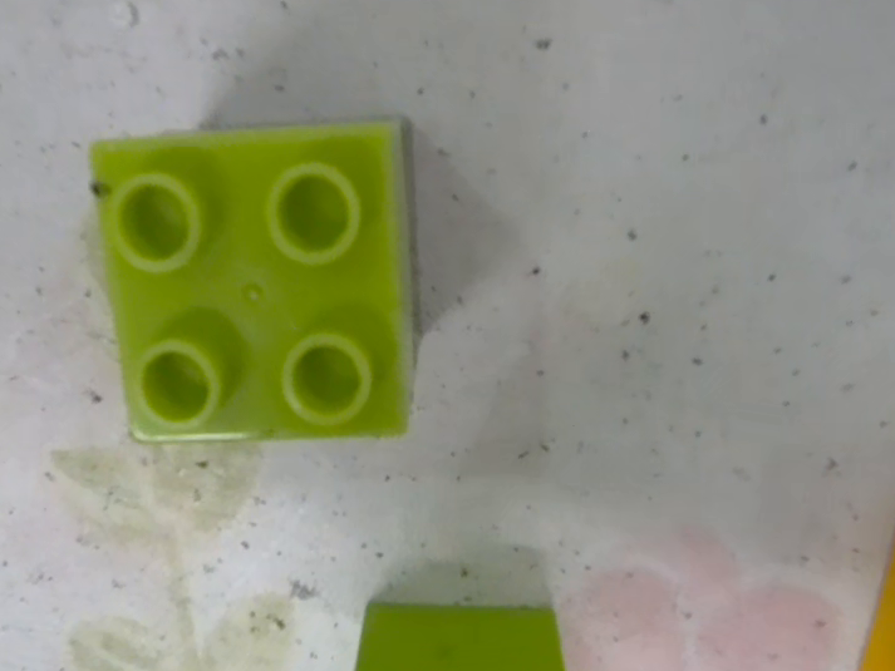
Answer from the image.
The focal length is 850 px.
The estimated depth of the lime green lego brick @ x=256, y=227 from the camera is 8.8 centimetres.
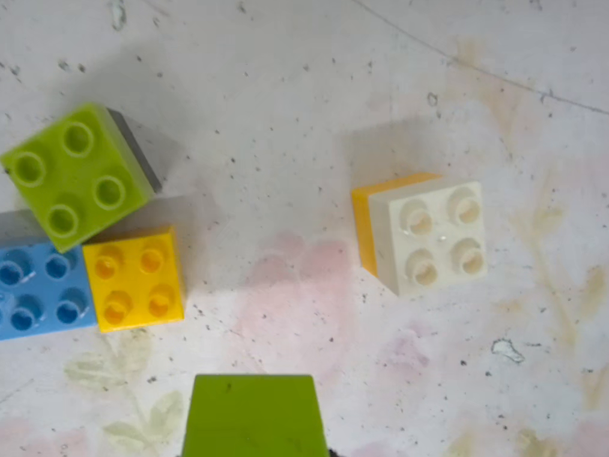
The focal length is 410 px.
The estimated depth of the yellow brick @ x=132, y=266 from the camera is 14.3 centimetres.
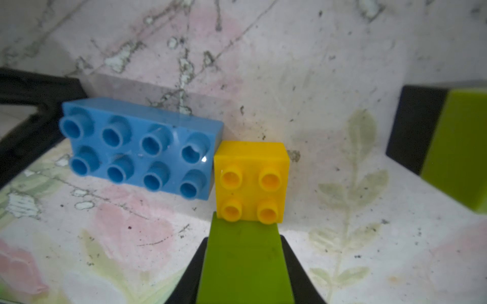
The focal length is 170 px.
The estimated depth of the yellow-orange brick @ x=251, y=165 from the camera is 7.3 centimetres.
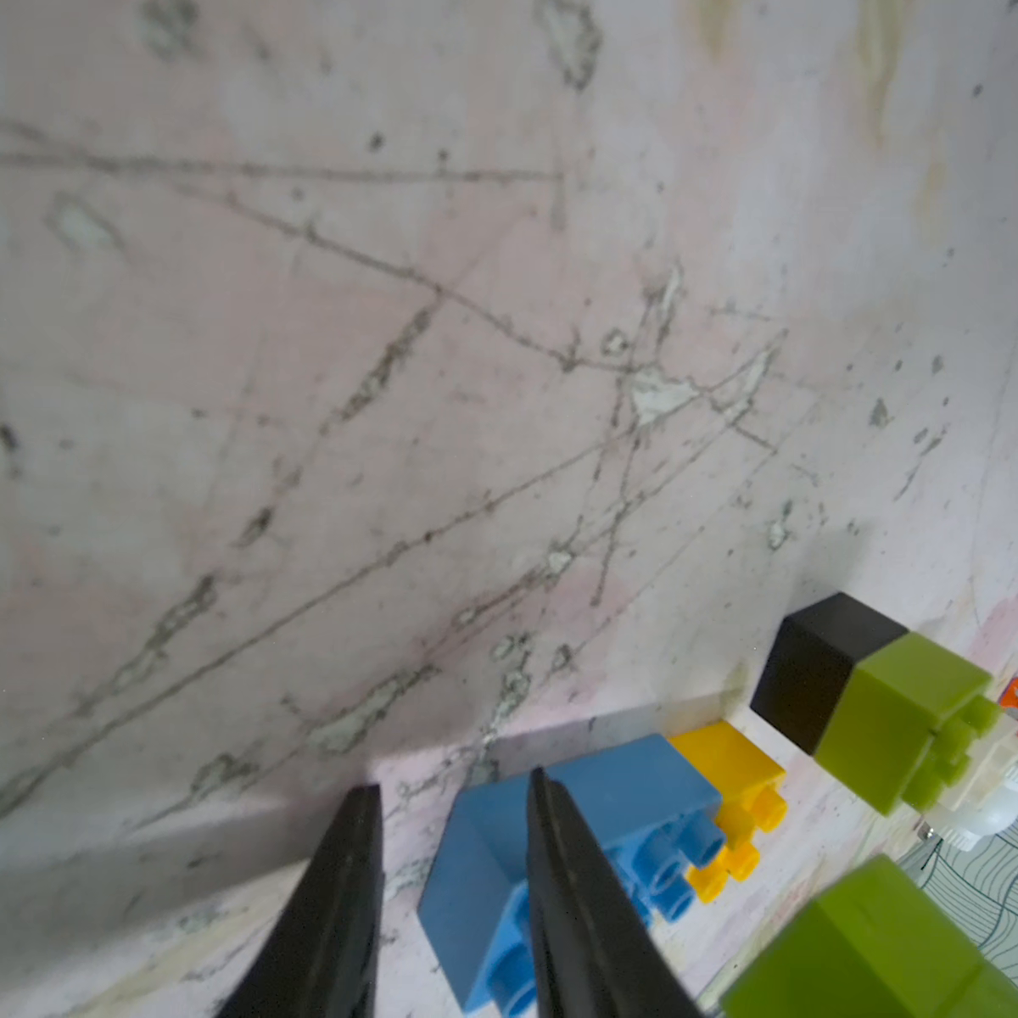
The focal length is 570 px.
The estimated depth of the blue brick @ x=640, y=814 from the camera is 11.2 centimetres.
